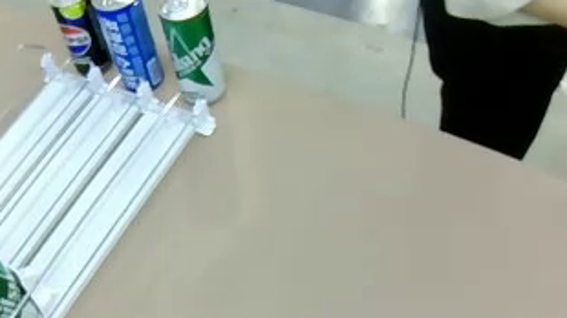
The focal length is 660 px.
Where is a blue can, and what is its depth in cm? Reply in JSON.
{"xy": [119, 6], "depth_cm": 66.3}
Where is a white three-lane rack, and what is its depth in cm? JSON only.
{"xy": [59, 189], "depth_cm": 70.9}
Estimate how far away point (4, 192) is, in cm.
72.2
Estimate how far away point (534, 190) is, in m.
0.604
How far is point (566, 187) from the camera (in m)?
0.598
